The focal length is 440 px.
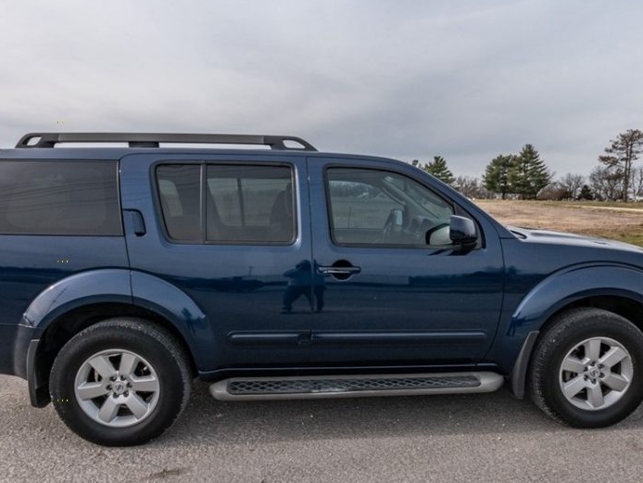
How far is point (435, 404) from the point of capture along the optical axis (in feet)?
11.0

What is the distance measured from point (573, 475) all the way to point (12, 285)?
3.53m

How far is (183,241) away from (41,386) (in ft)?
4.29

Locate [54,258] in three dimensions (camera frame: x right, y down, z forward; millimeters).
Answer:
(-1666, 108, 2751)

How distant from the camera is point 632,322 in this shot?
3.27 metres

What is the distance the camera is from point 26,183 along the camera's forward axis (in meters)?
2.85

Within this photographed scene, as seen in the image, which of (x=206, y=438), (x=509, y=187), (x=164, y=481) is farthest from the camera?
(x=509, y=187)

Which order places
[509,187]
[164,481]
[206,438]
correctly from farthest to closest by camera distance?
1. [509,187]
2. [206,438]
3. [164,481]

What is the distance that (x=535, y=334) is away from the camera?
3.01 meters

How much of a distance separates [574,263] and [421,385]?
136 cm

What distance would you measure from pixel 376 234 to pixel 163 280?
56.6 inches

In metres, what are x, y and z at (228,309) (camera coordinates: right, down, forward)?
(-0.60, 0.44, 2.85)

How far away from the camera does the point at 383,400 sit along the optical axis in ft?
11.2

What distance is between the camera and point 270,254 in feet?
9.45

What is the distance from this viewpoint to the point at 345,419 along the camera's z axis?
312cm

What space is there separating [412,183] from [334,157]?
0.58 meters

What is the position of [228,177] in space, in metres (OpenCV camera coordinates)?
(-0.63, -0.43, 3.03)

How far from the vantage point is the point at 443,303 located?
298 centimetres

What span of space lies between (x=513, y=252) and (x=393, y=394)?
1.27 metres

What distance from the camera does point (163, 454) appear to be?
2663 mm

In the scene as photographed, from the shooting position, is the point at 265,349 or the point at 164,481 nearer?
the point at 164,481

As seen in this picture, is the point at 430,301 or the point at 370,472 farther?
the point at 430,301

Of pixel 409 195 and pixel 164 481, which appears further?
pixel 409 195
